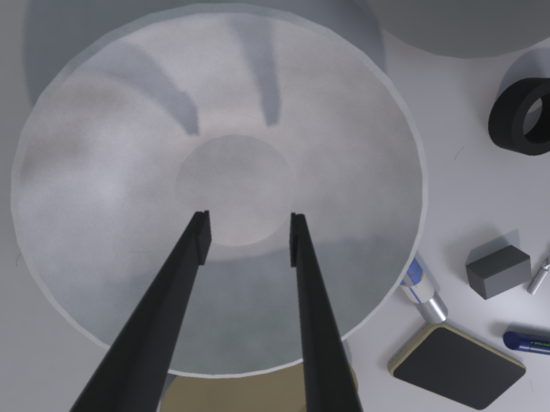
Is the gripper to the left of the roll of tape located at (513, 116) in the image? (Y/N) Y
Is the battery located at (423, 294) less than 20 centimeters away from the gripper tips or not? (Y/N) Y
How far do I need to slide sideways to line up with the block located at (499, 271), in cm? 18.7 to the right
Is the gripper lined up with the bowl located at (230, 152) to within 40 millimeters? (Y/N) Y
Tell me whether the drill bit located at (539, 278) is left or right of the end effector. right
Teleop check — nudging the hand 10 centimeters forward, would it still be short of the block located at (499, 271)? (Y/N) N
